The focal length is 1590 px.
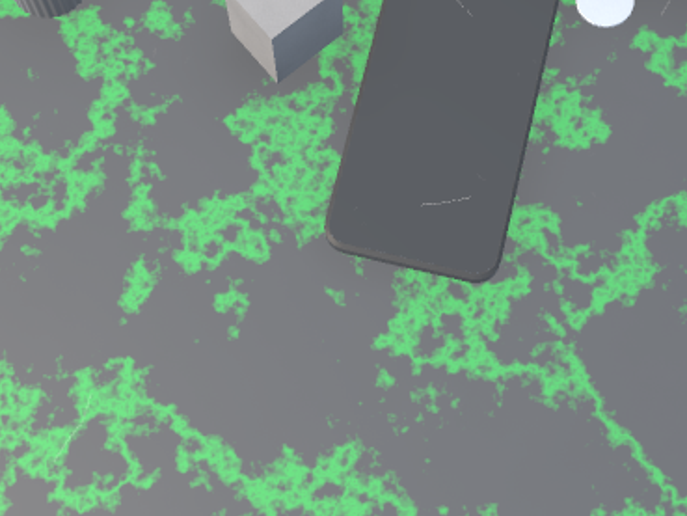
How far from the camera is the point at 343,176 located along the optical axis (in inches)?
24.15

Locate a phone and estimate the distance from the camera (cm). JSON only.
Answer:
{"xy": [445, 105], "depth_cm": 62.1}

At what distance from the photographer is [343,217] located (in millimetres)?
609

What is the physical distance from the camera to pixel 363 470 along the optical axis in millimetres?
589

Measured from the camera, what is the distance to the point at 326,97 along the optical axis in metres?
0.63

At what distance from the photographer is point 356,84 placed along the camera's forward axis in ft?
2.08

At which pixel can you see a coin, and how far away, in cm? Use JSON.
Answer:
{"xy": [604, 0], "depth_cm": 64.0}

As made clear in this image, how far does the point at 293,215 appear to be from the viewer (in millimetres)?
618

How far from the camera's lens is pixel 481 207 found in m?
0.61
